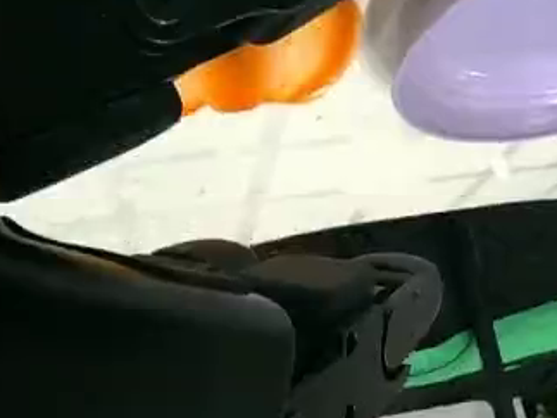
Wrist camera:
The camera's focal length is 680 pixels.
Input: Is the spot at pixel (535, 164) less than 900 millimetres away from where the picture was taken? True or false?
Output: True
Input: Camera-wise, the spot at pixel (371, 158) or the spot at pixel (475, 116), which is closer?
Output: The spot at pixel (475, 116)
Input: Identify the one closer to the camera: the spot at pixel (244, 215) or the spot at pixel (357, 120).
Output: The spot at pixel (357, 120)
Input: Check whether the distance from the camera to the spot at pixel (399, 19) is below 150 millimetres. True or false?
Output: False
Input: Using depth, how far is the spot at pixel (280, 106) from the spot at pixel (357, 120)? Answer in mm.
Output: 56 millimetres
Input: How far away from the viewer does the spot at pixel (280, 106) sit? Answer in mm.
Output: 351 millimetres
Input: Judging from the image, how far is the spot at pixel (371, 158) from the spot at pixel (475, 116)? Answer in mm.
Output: 99 millimetres
